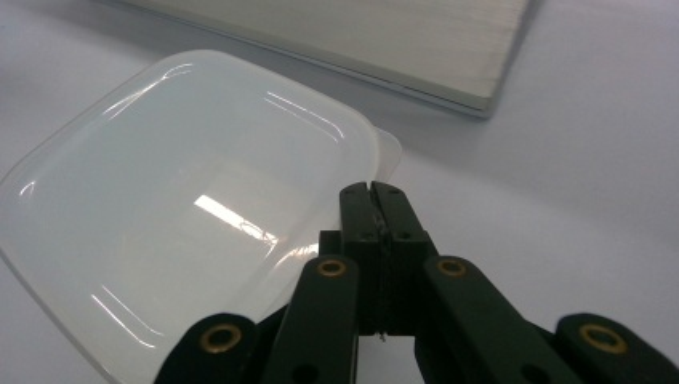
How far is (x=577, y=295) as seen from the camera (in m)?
0.15

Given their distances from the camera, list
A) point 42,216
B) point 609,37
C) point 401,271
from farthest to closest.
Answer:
1. point 609,37
2. point 42,216
3. point 401,271

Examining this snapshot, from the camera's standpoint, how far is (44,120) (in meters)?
0.24

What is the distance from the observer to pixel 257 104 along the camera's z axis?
8.71 inches

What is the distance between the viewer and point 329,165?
19.7 centimetres

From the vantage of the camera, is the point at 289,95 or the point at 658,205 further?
the point at 289,95

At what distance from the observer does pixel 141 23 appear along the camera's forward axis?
29.8cm

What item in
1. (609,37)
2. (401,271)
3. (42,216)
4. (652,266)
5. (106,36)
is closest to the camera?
(401,271)

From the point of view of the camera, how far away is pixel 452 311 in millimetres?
59

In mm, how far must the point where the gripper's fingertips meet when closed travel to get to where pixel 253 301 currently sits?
82

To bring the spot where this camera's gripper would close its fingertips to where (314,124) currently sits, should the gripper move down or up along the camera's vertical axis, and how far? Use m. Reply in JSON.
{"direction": "up", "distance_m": 0.047}

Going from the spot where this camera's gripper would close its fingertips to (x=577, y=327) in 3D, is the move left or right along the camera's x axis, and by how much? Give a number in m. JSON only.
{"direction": "right", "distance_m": 0.030}

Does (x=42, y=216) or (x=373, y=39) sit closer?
(x=42, y=216)

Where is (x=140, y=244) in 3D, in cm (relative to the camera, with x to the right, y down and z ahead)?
(-10.4, 2.7, 18.1)

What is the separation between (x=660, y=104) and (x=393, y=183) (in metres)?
0.16

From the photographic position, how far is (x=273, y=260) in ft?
0.57

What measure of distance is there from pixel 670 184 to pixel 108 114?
0.32m

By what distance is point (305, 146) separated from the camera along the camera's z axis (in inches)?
8.05

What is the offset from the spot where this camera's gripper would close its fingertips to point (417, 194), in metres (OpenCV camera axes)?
(0.032, -0.005, 0.071)

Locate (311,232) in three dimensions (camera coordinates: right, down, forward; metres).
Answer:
(-0.014, 0.021, 0.177)

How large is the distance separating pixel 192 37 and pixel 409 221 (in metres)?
0.27

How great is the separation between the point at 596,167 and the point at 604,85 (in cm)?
6.5

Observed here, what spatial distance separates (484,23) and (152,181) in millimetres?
233

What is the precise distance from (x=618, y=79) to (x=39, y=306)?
1.138ft

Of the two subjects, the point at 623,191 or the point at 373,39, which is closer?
the point at 623,191

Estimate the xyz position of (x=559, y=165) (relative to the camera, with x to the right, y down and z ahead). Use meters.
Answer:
(0.118, -0.014, 0.184)

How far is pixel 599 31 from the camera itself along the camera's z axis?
9.29 inches
